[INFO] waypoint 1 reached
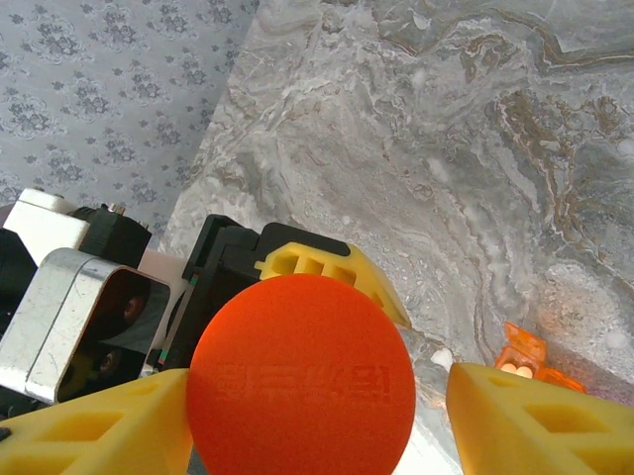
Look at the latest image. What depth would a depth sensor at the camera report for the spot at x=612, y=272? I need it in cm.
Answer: 27.8 centimetres.
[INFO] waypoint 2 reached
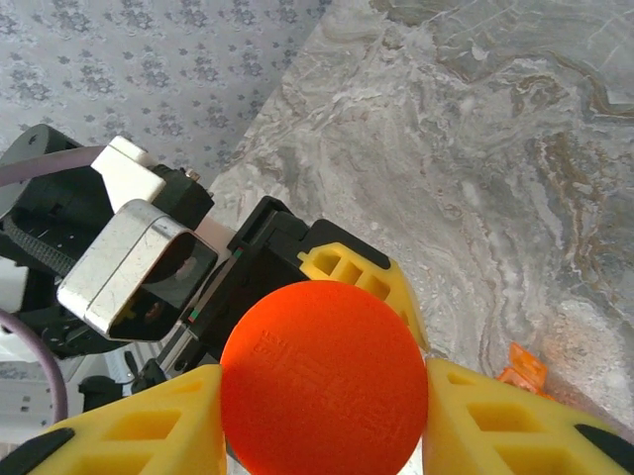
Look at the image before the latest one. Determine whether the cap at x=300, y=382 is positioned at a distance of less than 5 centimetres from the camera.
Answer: No.
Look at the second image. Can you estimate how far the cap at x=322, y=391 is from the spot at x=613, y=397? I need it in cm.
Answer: 30.1 centimetres.
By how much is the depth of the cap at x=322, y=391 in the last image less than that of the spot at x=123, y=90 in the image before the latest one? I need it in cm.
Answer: 53.2 centimetres.
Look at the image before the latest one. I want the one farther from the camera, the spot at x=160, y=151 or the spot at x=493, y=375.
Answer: The spot at x=160, y=151.
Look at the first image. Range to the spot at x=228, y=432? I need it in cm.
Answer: 8.1 centimetres.
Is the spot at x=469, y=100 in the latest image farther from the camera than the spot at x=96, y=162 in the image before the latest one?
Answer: No.
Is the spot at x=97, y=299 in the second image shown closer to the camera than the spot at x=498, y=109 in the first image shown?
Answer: Yes.
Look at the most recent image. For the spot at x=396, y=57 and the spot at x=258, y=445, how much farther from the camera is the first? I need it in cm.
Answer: 44.9 centimetres.
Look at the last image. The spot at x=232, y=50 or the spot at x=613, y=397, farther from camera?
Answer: The spot at x=232, y=50.
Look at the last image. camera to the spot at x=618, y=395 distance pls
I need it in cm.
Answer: 27.8 centimetres.
